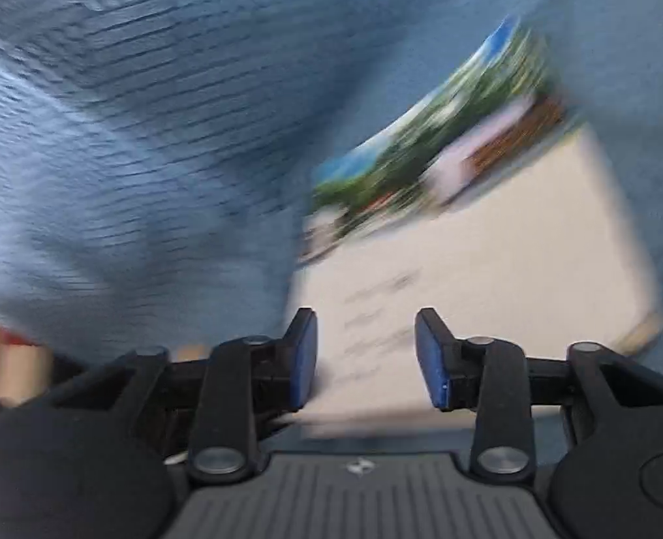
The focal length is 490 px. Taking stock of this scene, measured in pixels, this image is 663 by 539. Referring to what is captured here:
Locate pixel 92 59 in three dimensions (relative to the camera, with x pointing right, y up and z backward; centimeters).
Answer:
(-17.1, 14.2, -28.9)

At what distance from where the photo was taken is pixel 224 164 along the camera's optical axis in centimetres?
36.4

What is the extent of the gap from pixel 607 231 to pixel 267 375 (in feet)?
0.475

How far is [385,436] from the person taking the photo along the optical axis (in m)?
0.219

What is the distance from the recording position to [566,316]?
17.1 centimetres

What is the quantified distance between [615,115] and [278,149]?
25.1cm

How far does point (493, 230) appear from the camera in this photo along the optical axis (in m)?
0.209

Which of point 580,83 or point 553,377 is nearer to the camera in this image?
point 553,377

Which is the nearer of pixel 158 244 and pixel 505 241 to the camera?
pixel 505 241

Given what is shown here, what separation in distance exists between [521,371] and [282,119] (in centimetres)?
30.5

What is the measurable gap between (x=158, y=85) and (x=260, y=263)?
15.2 centimetres

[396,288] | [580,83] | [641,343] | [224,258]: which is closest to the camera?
[641,343]

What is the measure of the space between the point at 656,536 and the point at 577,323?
139mm

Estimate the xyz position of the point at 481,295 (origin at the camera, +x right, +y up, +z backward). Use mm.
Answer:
(65, -12, -204)

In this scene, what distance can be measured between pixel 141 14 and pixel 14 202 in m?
0.245

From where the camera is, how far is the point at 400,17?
311 mm

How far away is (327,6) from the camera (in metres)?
0.299

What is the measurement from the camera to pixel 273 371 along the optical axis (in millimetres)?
92

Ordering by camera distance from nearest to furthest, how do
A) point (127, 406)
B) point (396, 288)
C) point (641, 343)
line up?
point (127, 406) → point (641, 343) → point (396, 288)

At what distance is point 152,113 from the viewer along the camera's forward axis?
12.86 inches

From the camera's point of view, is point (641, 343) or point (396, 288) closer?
point (641, 343)

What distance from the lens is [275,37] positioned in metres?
0.309

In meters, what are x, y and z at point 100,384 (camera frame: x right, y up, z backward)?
(-0.042, -0.022, -0.080)
